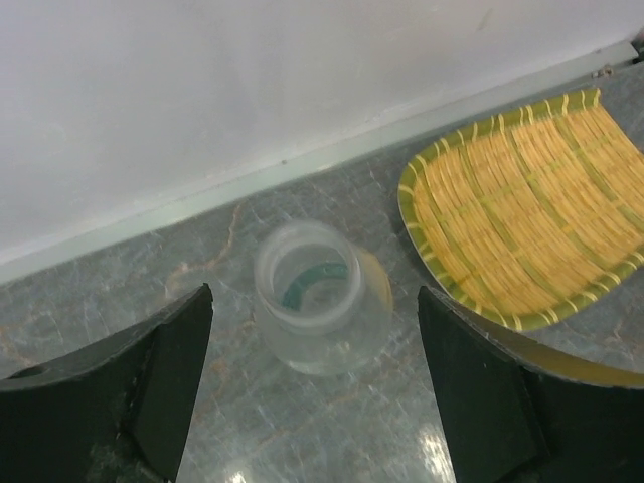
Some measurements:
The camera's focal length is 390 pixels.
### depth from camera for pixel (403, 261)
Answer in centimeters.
33.8 cm.

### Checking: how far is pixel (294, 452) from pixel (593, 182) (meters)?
0.328 m.

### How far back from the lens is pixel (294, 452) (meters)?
0.300 m.

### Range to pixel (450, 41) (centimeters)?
31.8 cm.

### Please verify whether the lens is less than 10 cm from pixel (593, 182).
Nope.

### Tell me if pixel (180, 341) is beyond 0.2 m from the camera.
Nope.

